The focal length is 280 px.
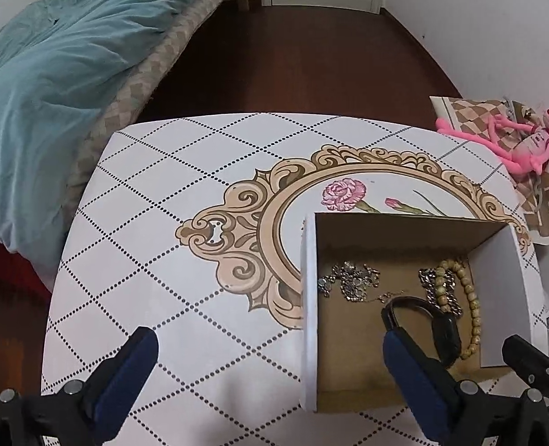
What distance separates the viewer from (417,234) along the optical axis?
19.5cm

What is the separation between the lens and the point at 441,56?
41.79 inches

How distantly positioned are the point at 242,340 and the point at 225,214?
0.118m

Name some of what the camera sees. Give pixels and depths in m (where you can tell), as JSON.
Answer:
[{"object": "black smartwatch", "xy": [443, 337], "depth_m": 0.178}, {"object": "teal duvet", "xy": [21, 101]}, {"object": "thick silver chain", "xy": [430, 279]}, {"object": "table", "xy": [176, 302], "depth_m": 0.219}, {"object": "wooden bead bracelet", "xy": [472, 298]}, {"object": "open cardboard box", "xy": [309, 302], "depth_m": 0.147}]

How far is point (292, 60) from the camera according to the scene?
1.190 metres

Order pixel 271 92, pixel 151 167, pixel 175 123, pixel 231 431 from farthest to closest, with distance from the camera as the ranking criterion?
1. pixel 271 92
2. pixel 175 123
3. pixel 151 167
4. pixel 231 431

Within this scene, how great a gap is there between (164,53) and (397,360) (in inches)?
25.50

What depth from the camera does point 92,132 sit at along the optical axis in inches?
12.68

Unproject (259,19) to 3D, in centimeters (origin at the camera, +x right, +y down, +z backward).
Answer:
(-9.0, -141.5, -151.5)

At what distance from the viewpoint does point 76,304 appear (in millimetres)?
216

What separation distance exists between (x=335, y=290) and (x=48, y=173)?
0.329 metres

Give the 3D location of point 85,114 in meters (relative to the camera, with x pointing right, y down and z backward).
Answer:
(-0.255, -0.155, -0.287)

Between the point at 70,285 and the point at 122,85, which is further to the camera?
the point at 122,85

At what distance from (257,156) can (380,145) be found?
0.145m

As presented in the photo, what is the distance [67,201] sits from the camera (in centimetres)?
27.5

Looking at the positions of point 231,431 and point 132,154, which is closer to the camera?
point 231,431

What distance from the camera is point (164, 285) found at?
0.227m

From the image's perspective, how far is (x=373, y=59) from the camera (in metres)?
1.226
